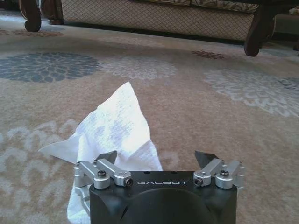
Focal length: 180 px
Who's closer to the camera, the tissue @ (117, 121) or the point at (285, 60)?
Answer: It looks like the tissue @ (117, 121) is nearer.
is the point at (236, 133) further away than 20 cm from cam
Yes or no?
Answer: yes
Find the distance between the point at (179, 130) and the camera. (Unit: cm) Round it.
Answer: 39 cm from the camera.
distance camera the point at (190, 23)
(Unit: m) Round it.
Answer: I'd say 1.54 m.
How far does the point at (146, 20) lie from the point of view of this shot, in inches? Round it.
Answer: It's 61 in away.
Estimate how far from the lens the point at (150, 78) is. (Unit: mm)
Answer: Its depth is about 646 mm.
